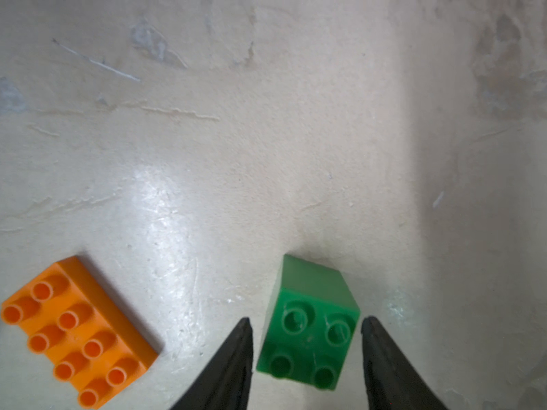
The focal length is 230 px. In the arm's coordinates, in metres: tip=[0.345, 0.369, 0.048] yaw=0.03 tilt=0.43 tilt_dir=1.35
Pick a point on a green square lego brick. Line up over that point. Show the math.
Green square lego brick: pixel (315, 318)
Spot straight below the gripper: (309, 334)
Gap right in the image ≈ 0.001 m
Gap up in the image ≈ 0.012 m
Image right, in the arm's axes = (cos(yaw), sin(yaw)) = (cos(0.03), sin(0.03)) = (1.000, 0.030)
Image up, in the arm's axes = (-sin(yaw), cos(yaw)) = (-0.030, 1.000)
Move = gap right · image right + gap up · image up = 0.001 · (1.000, 0.030) + 0.012 · (-0.030, 1.000) = (0.001, 0.012) m
Target = tip + move = (0.345, 0.369) + (0.001, 0.012) = (0.346, 0.381) m
Distance to move = √(0.001² + 0.012²) = 0.012 m
Already lined up (within 0.02 m)? 0.012 < 0.02, so yes
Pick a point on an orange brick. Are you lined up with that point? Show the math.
Orange brick: pixel (76, 326)
Spot straight below the gripper: (309, 334)
Gap right in the image ≈ -0.103 m
Gap up in the image ≈ -0.002 m
Image right, in the arm's axes = (cos(yaw), sin(yaw)) = (cos(0.03), sin(0.03)) = (1.000, 0.030)
Image up, in the arm's axes = (-sin(yaw), cos(yaw)) = (-0.030, 1.000)
Move = gap right · image right + gap up · image up = -0.103 · (1.000, 0.030) + (-0.002) · (-0.030, 1.000) = (-0.103, -0.005) m
Target = tip + move = (0.345, 0.369) + (-0.103, -0.005) = (0.242, 0.364) m
Distance to move = √((-0.103)² + (-0.005)²) = 0.103 m
Lined up (within 0.02 m)? 0.103 ≥ 0.02, so no
